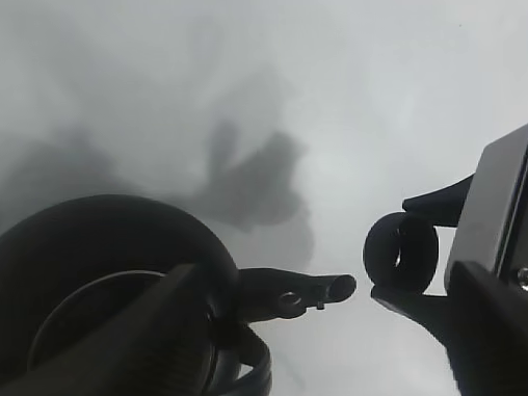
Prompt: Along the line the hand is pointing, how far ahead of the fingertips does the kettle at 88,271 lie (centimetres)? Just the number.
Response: 8.8

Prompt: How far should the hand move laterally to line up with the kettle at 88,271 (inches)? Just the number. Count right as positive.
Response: -3.9

